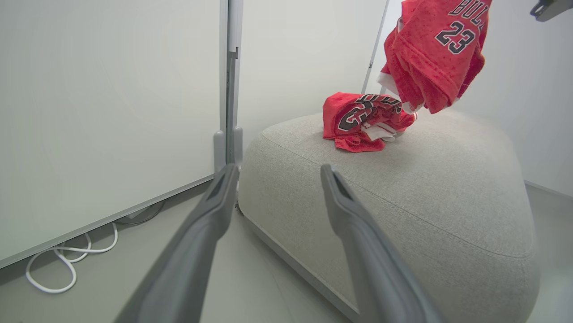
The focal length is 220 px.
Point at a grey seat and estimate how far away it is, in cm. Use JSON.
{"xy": [438, 186], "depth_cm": 33.8}
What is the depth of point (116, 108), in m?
0.480
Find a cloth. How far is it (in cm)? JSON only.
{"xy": [352, 111], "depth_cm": 40.6}
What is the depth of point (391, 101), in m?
0.392
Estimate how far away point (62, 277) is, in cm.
47.1
